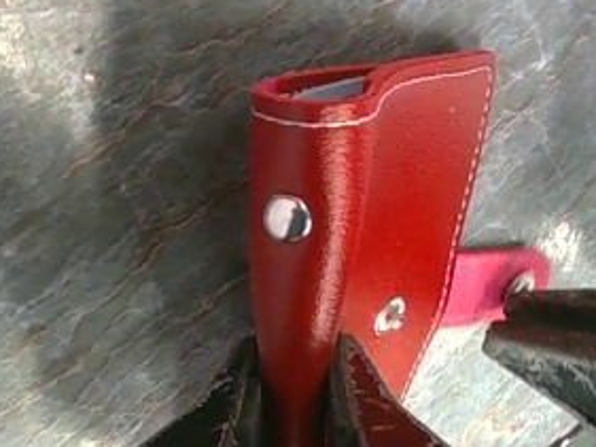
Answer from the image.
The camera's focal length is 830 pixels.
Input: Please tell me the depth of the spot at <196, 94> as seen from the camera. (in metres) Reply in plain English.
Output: The camera is separated from the spot at <196, 94> by 0.133 m.
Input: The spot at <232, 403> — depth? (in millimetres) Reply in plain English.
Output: In camera coordinates, the spot at <232, 403> has a depth of 108 mm.
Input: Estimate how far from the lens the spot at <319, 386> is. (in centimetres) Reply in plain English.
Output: The camera is separated from the spot at <319, 386> by 12.2 cm.
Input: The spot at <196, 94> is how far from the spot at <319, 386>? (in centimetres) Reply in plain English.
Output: The segment joining the spot at <319, 386> and the spot at <196, 94> has a length of 5.0 cm.
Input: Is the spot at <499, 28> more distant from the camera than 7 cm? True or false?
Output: true
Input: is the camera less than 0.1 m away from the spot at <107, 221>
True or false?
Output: false
